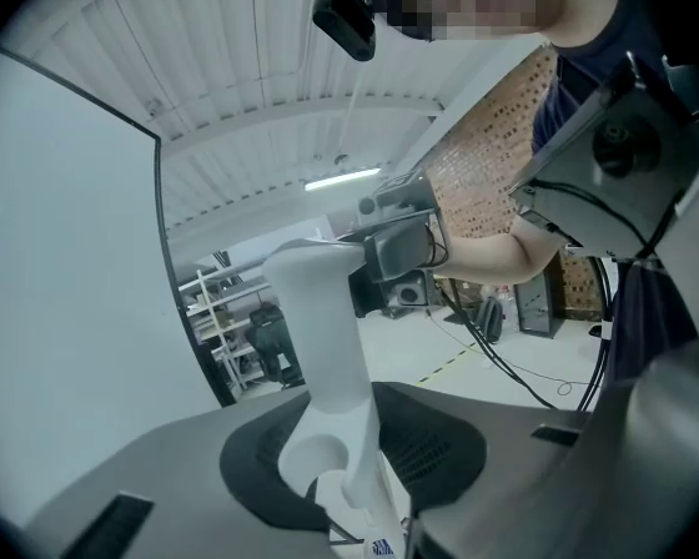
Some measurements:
Pixel (x=300, y=132) sits 188 cm from the camera.
Checking pixel (x=448, y=170) against pixel (x=356, y=184), the one with less depth is pixel (x=448, y=170).
Pixel (x=360, y=122) is at a depth of 200 cm.
